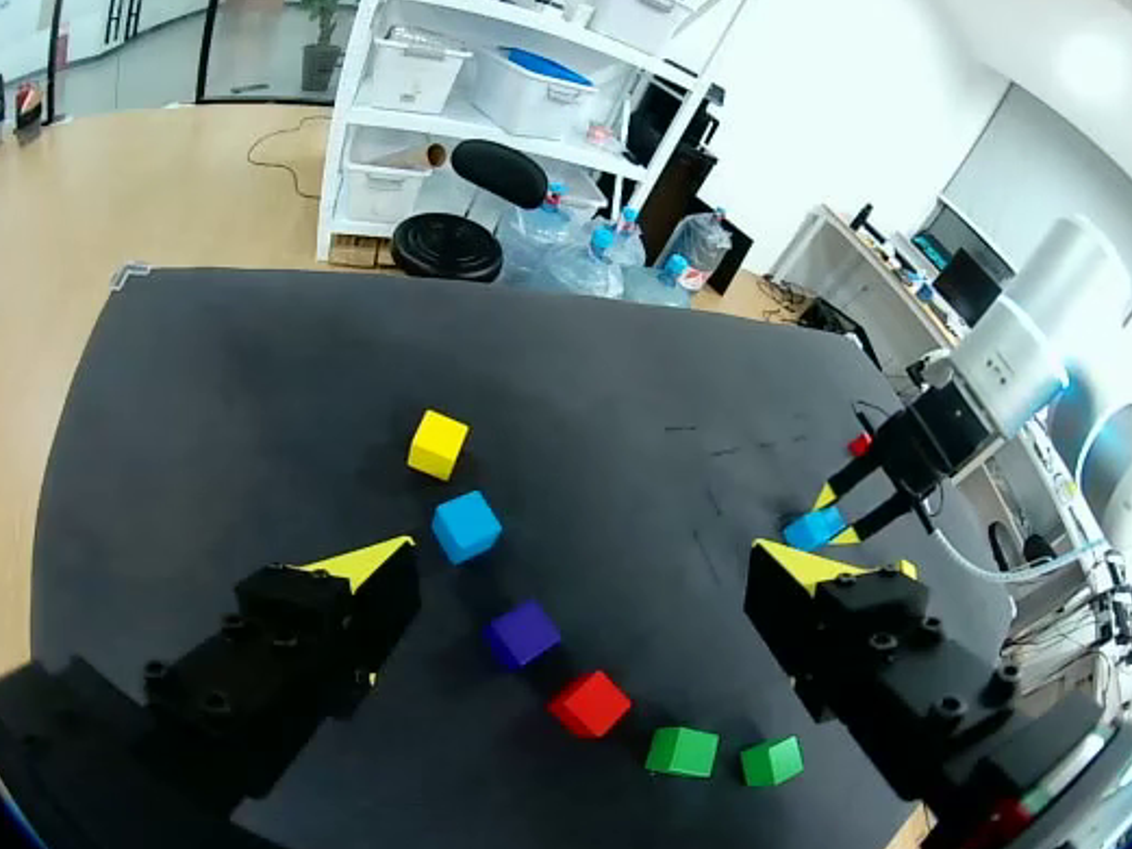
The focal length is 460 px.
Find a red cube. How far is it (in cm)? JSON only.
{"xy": [592, 704], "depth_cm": 20.2}
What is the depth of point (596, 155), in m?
1.438
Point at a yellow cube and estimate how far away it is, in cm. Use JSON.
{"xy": [437, 444], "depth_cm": 27.6}
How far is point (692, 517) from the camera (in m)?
0.359
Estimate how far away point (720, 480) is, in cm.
40.3
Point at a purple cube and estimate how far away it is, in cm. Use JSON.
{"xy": [520, 635], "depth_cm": 21.7}
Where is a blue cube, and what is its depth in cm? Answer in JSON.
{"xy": [466, 526], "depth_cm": 24.7}
